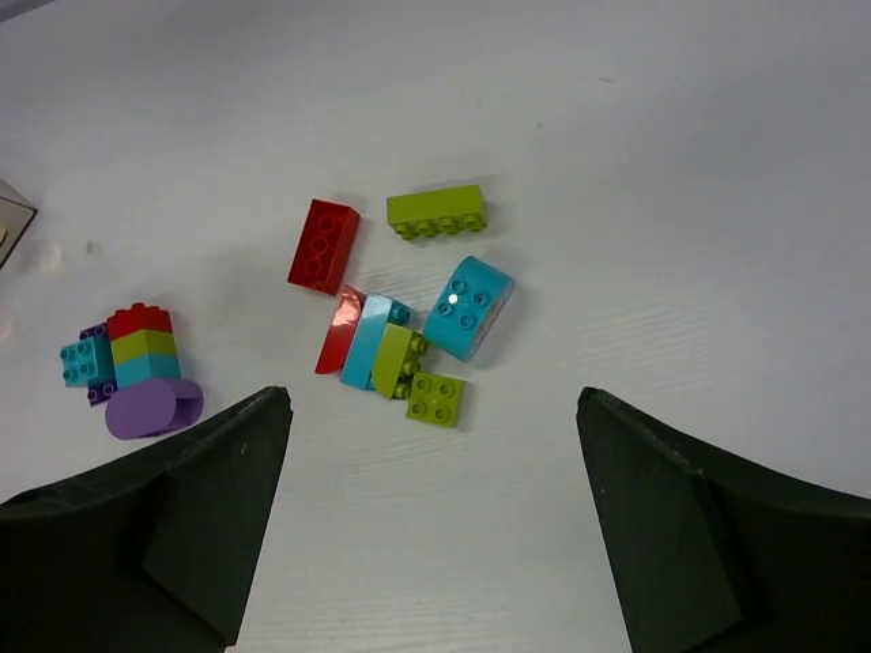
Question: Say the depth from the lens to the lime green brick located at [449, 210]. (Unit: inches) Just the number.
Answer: 13.7

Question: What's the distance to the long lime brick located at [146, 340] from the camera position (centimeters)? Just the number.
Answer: 39.5

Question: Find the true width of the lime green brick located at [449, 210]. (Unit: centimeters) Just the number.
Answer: 2.9

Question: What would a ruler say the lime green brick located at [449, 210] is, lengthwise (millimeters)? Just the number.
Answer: 64

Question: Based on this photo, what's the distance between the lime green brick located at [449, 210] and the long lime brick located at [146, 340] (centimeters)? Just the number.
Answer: 24.4

